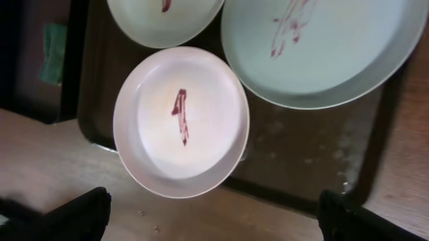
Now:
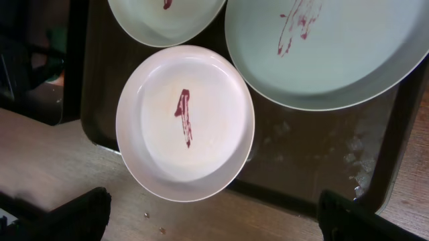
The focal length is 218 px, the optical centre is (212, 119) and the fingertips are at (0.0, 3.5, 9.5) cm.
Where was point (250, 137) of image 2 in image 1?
[245, 135]
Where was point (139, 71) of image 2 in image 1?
[137, 70]
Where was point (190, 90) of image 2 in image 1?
[187, 89]
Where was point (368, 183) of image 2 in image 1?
[356, 178]
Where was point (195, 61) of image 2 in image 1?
[192, 62]
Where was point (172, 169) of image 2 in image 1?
[168, 166]
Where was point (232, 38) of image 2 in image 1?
[228, 40]
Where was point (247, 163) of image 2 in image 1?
[242, 161]
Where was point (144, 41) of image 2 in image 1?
[143, 42]
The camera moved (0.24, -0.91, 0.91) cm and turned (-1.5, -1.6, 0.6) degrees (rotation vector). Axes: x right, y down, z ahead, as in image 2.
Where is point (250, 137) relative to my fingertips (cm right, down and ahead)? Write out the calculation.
In image 1: (245, 135)
Lens distortion: small
Corrected for the turn = (245, 135) rotated by (1.5, 1.6, -0.6) degrees = (251, 129)
Disparity in y = 129 - 137 = -8 px, too small to triangulate
Estimated depth ≈ 22.9 cm
Right of the camera = (x - centre x) · depth / focal length = (250 - 212) · 22.9 / 218 = 4.0 cm
Down from the camera = (y - centre y) · depth / focal length = (137 - 119) · 22.9 / 218 = 1.9 cm
Offset = (right, down, depth) - fingertips = (4.0, 1.9, 22.9) - (0.0, 3.5, 9.5) = (4.0, -1.6, 13.4) cm
Would the fingertips close on that exact spot? no
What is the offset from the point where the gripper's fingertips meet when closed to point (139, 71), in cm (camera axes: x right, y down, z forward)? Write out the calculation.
In image 1: (137, 70)
Lens distortion: small
Corrected for the turn = (137, 70) rotated by (1.5, 1.6, -0.6) degrees = (143, 65)
Disparity in y = 65 - 71 = -6 px, too small to triangulate
Estimated depth ≈ 28.2 cm
Right of the camera = (x - centre x) · depth / focal length = (139 - 212) · 28.2 / 218 = -9.4 cm
Down from the camera = (y - centre y) · depth / focal length = (71 - 119) · 28.2 / 218 = -6.2 cm
Offset = (right, down, depth) - fingertips = (-9.4, -6.2, 28.2) - (0.0, 3.5, 9.5) = (-9.4, -9.7, 18.7) cm
Would the fingertips close on that exact spot? no
